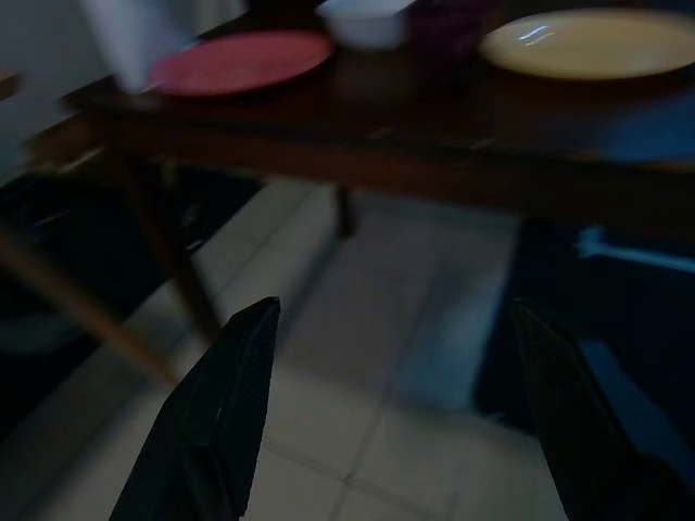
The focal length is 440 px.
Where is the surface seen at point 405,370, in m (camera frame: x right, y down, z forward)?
(0.124, 0.245, 0.917)

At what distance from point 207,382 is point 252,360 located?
0.040 ft

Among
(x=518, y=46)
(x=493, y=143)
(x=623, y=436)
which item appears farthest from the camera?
(x=518, y=46)

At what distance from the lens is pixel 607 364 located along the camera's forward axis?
7.9 cm

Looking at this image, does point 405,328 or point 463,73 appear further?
point 405,328

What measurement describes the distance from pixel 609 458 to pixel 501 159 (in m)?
0.30

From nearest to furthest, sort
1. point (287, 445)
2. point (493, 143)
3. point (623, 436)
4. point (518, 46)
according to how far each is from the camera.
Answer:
point (623, 436) < point (493, 143) < point (518, 46) < point (287, 445)

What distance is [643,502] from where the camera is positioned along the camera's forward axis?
0.213 feet

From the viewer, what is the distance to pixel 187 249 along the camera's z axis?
0.70 metres

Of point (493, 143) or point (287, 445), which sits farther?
point (287, 445)

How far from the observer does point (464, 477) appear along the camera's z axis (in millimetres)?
755

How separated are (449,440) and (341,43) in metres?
0.69

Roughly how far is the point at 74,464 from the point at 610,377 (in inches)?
41.18

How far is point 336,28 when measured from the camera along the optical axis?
559mm

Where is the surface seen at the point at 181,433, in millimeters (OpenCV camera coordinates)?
(-25, 28, 67)

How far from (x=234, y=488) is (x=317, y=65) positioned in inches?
19.79

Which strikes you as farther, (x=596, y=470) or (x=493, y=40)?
(x=493, y=40)

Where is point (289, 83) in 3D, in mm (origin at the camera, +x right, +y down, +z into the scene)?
(-65, -196, 509)

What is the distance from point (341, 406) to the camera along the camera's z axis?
87.7 centimetres

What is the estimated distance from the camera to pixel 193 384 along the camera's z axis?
7.6 centimetres

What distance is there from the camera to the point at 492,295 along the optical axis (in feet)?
3.39

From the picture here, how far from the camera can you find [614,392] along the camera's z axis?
0.238ft
